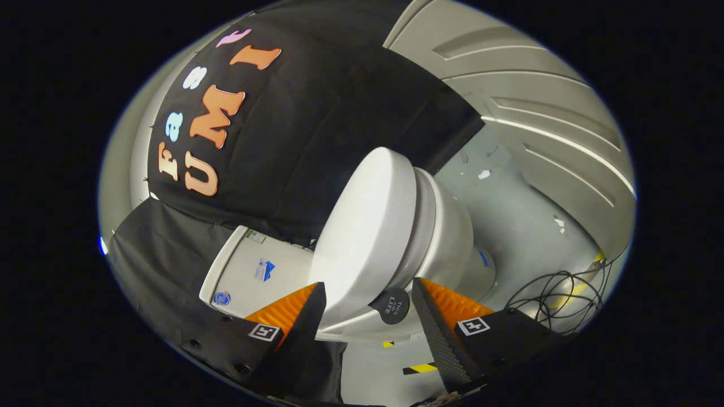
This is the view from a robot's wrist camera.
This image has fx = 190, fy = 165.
What distance is the squarish tank located at 248,271 from the camera at, in inches? Tell me briefly.
Answer:
I'd say 18.1 in.
What distance is pixel 297,238 from the camera at, in inches? Tell me briefly.
Answer:
I'd say 55.6 in.
What distance is pixel 230,200 from the camera at, in inches? Tell me briefly.
Answer:
I'd say 44.4 in.
What distance is pixel 494,297 from the camera at, in inches? Tell me briefly.
Answer:
I'd say 16.5 in.
